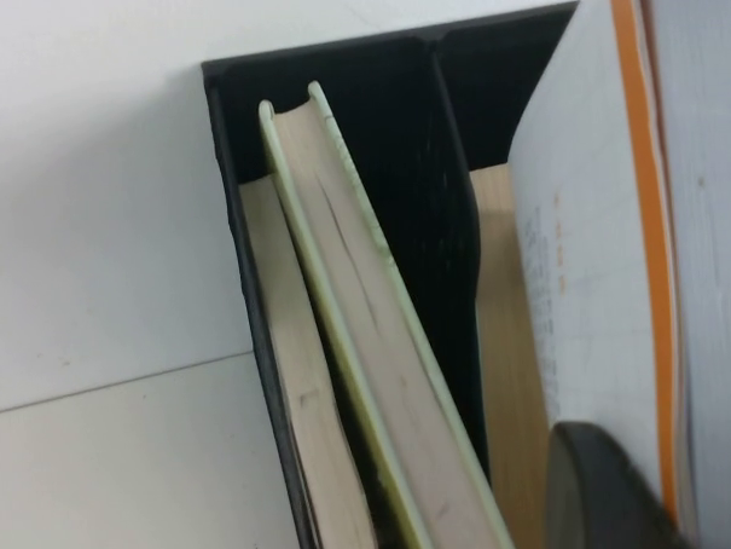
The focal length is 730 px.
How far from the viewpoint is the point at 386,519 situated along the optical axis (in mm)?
219

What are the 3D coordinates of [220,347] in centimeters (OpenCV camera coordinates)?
(-9.8, 5.0, 49.4)

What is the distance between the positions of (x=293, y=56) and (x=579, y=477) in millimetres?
208

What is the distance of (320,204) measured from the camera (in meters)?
0.24

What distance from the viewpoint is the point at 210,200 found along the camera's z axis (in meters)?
0.34

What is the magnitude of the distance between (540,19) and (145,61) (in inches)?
5.81

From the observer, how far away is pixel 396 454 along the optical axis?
204 mm

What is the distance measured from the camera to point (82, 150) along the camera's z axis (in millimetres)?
285

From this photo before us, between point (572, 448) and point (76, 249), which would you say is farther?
point (76, 249)

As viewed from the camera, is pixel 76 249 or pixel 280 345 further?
pixel 76 249

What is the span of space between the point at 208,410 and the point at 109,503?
0.09 metres

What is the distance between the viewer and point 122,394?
0.51 meters

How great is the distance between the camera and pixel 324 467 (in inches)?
8.54

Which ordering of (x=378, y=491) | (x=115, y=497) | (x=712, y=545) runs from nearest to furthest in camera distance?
(x=712, y=545) → (x=378, y=491) → (x=115, y=497)

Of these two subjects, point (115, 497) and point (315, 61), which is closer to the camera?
point (315, 61)

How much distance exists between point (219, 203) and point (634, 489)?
28.1cm

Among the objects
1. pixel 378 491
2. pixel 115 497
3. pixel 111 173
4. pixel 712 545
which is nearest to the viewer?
pixel 712 545

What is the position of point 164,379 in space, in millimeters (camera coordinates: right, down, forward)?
(-142, 74, 514)

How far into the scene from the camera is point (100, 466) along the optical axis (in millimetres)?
482

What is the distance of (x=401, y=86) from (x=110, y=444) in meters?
0.33

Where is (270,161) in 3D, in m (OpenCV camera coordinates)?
(-0.034, -0.040, 0.259)

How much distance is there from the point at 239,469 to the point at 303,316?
281 mm

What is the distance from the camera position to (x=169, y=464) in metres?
0.49
